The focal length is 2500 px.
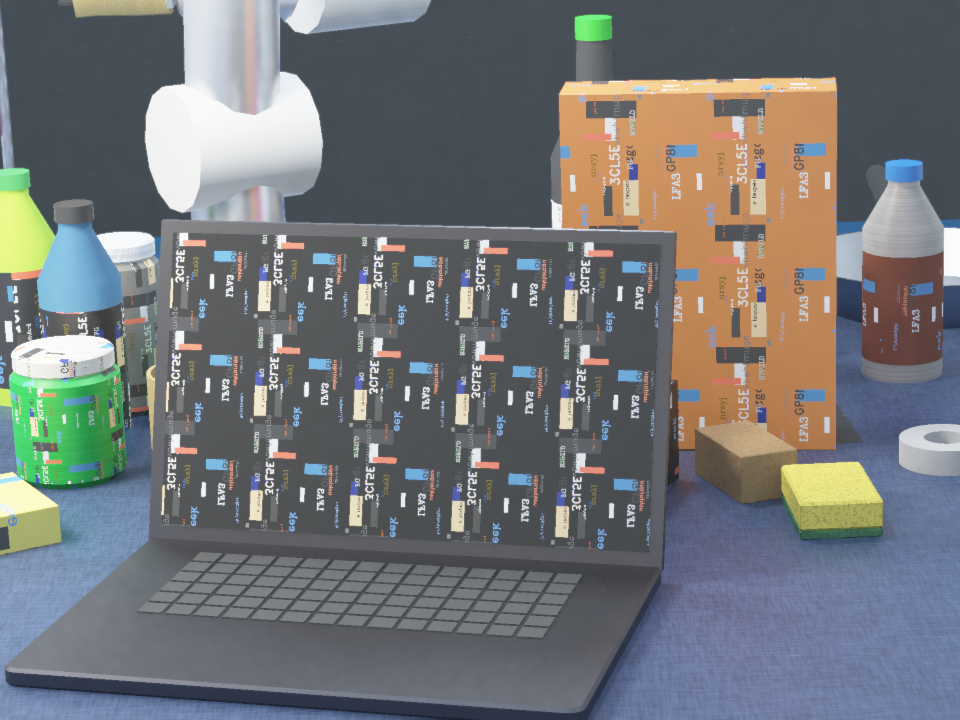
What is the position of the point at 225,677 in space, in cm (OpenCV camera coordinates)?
(-15.0, 18.7, 147.2)

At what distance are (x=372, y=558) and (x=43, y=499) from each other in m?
0.255

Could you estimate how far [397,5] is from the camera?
7.694 ft

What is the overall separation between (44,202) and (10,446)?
3682mm

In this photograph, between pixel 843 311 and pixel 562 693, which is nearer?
pixel 562 693

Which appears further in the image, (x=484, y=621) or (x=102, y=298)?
(x=102, y=298)

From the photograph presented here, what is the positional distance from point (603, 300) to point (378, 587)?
23.8 cm

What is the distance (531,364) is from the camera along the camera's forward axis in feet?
5.415

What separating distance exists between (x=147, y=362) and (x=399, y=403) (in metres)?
0.420

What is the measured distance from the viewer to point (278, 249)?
1697mm

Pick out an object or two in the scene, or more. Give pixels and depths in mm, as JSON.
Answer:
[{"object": "box", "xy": [732, 231], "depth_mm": 1857}, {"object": "laptop", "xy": [391, 473], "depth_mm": 1674}]

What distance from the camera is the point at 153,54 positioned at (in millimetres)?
5482

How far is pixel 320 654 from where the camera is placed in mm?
1501

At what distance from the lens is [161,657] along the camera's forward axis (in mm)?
1505

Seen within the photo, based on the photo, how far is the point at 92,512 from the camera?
1.812 meters

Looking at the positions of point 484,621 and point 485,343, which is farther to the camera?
point 485,343

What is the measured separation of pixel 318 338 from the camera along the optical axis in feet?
5.541

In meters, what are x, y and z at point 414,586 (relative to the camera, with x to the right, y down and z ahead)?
(-0.042, 0.145, 1.605)
